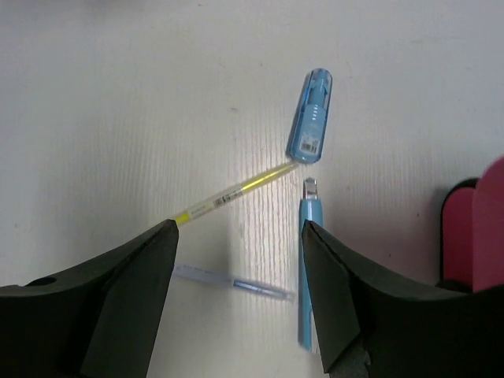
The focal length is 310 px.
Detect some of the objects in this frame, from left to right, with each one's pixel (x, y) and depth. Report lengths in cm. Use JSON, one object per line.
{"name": "clear plastic tube", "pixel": [180, 270], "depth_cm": 24.3}
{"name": "blue utility knife", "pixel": [307, 137], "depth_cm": 25.8}
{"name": "blue utility knife", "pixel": [310, 209], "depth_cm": 26.0}

